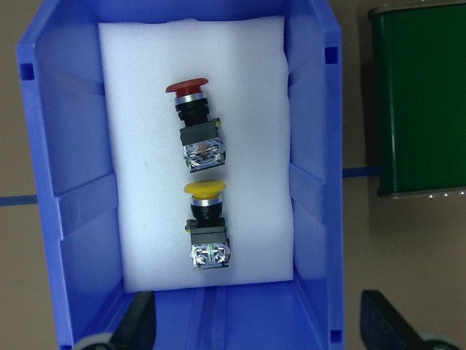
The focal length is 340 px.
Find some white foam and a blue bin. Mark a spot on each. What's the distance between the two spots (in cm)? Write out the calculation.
White foam: at (238, 55), depth ≈ 31.4 cm
Blue bin: at (296, 313), depth ≈ 29.9 cm
Difference across the image ≈ 24.0 cm
Depth difference = 31.4 - 29.9 = 1.5 cm
Distance = √(difference across the image² + depth difference²) = √(24.0² + 1.5²) = 24.0 cm
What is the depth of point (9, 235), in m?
0.364
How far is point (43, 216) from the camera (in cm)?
22.5
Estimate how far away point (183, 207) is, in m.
0.334
